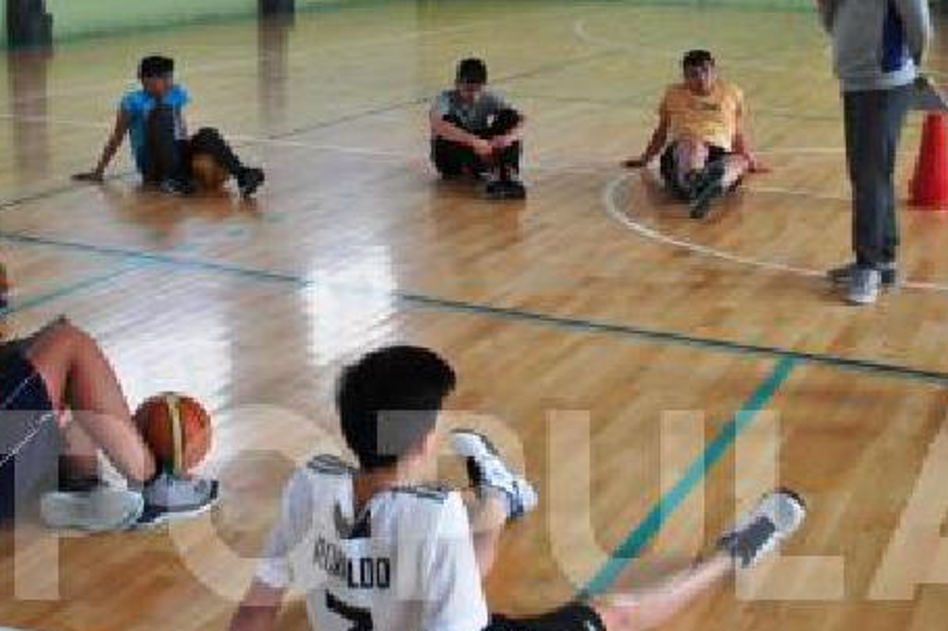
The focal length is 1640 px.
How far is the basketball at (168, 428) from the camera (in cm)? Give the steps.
Endpoints: (176, 391), (176, 473)
Real size ≈ 22.1 cm
Size in pixels = 473 - 391 = 82 px
Distance from the camera = focal length × real size / size in pixels = 1640 × 22.1 / 82 = 442.0 cm
